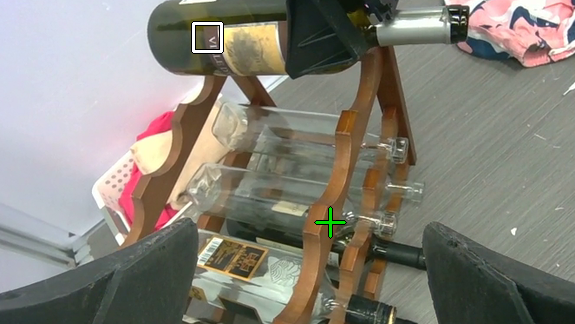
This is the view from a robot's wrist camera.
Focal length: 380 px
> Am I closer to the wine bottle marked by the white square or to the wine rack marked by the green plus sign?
the wine rack
